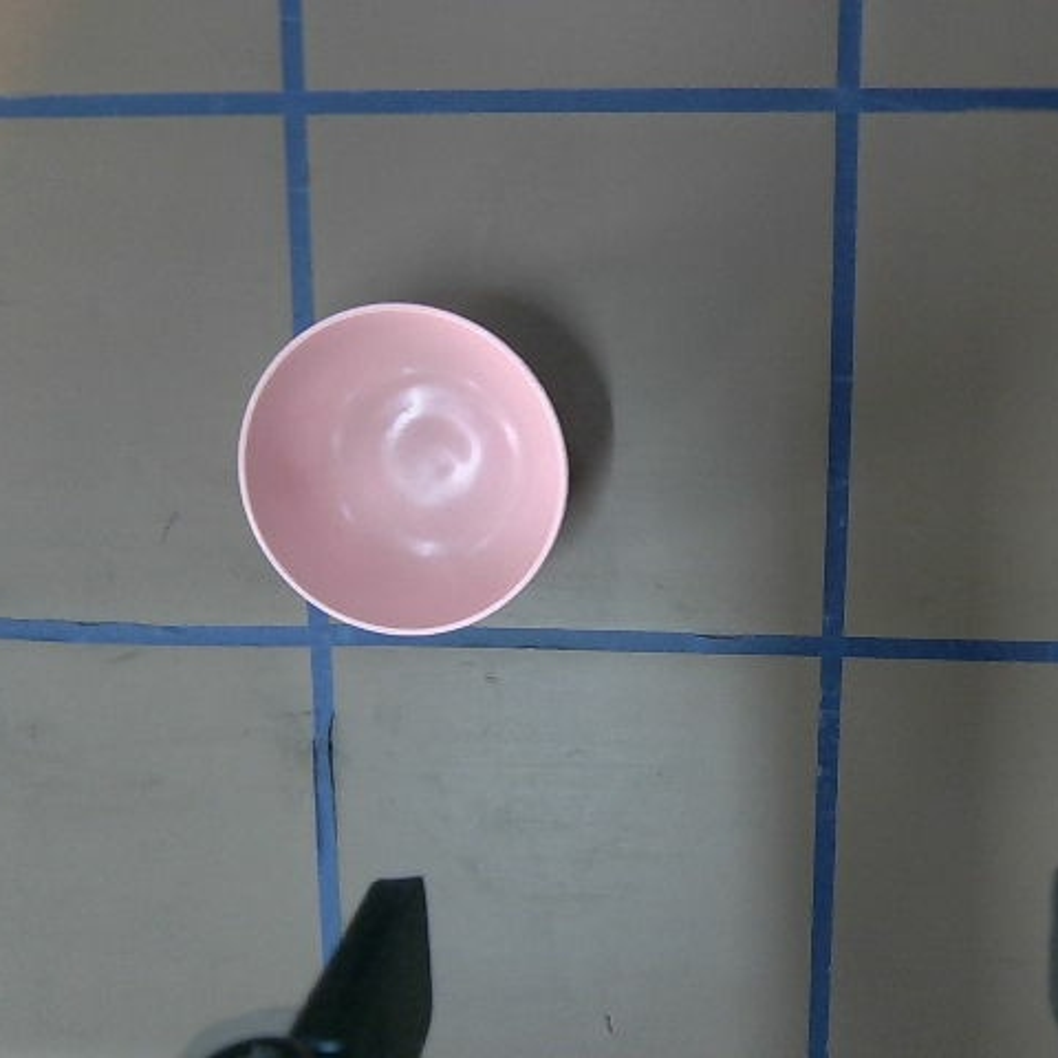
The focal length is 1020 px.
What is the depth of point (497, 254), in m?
0.454
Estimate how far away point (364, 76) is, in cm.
44.6
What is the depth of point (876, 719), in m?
0.474
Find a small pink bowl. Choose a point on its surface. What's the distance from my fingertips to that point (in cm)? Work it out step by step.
Where the fingertips would meet: pixel (731, 899), depth ≈ 16.0 cm
Small pink bowl: pixel (404, 457), depth ≈ 45.9 cm
Forward = object depth - fingertip depth = 45.9 - 16.0 = 29.9 cm
Right of the fingertips ≈ -12.4 cm
Down from the fingertips ≈ -9.1 cm
Straight-line distance = √(forward² + right² + down²) = √(29.9² + (-12.4)² + (-9.1)²) = 33.6 cm
